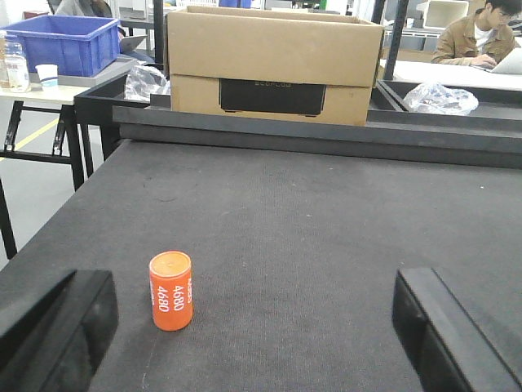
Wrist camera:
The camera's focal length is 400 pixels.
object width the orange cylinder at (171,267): 43 mm
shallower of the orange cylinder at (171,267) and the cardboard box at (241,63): the orange cylinder
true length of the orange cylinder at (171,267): 89 mm
